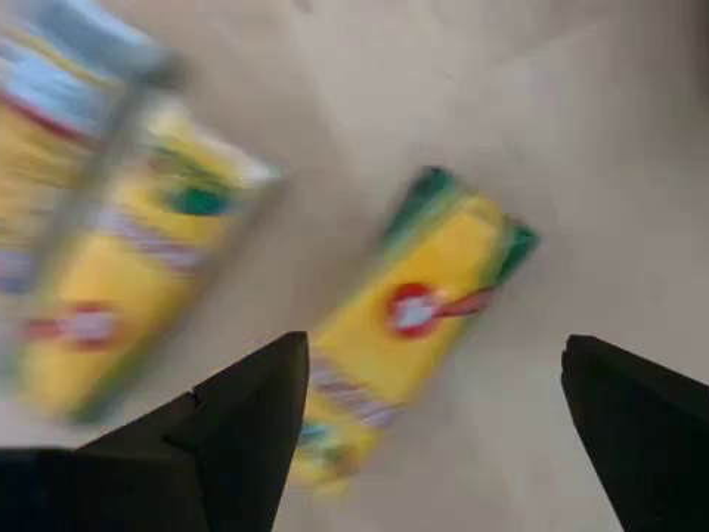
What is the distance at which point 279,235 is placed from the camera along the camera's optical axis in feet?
0.478

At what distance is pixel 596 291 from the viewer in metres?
0.133

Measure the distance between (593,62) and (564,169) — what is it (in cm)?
2.9

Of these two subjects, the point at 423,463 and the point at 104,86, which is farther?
the point at 423,463

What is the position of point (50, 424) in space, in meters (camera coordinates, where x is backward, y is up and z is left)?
(-0.170, -0.055, 0.104)

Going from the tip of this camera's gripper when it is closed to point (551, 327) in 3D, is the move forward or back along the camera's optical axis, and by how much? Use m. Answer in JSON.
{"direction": "forward", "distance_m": 0.029}

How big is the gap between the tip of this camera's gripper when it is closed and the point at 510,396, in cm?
4.9

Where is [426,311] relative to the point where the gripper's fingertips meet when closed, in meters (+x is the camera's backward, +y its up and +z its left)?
(-0.015, 0.007, -0.001)

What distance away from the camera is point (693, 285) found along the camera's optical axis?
128 mm

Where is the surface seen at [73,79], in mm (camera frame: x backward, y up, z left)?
(-125, 47, 71)

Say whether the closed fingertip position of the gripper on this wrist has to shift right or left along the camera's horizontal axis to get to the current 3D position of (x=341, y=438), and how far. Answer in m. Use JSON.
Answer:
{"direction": "left", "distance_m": 0.021}

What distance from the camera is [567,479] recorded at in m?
0.143

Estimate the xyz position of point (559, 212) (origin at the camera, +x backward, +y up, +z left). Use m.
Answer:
(-0.131, 0.015, -0.058)

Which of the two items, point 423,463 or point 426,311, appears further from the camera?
point 423,463

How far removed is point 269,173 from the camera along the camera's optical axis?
5.63 inches

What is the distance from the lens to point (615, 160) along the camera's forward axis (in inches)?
4.99

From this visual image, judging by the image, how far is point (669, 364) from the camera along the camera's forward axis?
0.133 metres

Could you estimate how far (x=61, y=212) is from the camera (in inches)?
5.19

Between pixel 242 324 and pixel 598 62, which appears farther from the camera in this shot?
pixel 242 324

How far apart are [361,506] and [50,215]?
12.7 centimetres

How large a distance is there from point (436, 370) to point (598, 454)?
6.2cm

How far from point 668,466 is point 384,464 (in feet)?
0.322

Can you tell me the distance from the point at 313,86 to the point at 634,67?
0.088 metres

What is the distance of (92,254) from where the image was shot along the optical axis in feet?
0.422

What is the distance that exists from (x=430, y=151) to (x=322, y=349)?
0.207ft
